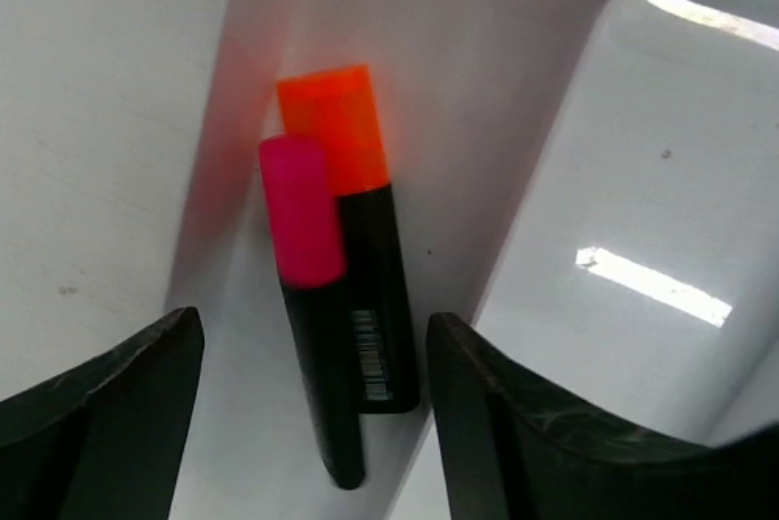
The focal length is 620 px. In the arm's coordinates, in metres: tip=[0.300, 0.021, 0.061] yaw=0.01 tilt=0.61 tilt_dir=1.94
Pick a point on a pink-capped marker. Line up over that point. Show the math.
Pink-capped marker: pixel (300, 199)
Where the gripper would land: (331, 298)
Error right in the image ≈ -0.008 m
Error up in the image ≈ 0.027 m
Image right, in the arm's axes = (cos(yaw), sin(yaw)) = (cos(0.01), sin(0.01)) = (1.000, 0.010)
Image up, in the arm's axes = (-sin(yaw), cos(yaw)) = (-0.010, 1.000)
Move = error right × image right + error up × image up = -0.008 × (1.000, 0.010) + 0.027 × (-0.010, 1.000) = (-0.008, 0.027) m
Target = tip + move = (0.300, 0.021) + (-0.008, 0.027) = (0.292, 0.048) m
Distance to move = √((-0.008)² + 0.027²) = 0.028 m
Already lined up (within 0.02 m)? 0.028 ≥ 0.02, so no
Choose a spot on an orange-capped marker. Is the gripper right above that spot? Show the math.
Orange-capped marker: pixel (327, 105)
Where the gripper would land: (331, 298)
Error right in the image ≈ -0.002 m
Error up in the image ≈ 0.051 m
Image right, in the arm's axes = (cos(yaw), sin(yaw)) = (cos(0.01), sin(0.01)) = (1.000, 0.010)
Image up, in the arm's axes = (-sin(yaw), cos(yaw)) = (-0.010, 1.000)
Move = error right × image right + error up × image up = -0.002 × (1.000, 0.010) + 0.051 × (-0.010, 1.000) = (-0.003, 0.051) m
Target = tip + move = (0.300, 0.021) + (-0.003, 0.051) = (0.297, 0.072) m
Distance to move = √((-0.003)² + 0.051²) = 0.051 m
Lined up (within 0.02 m)? 0.051 ≥ 0.02, so no
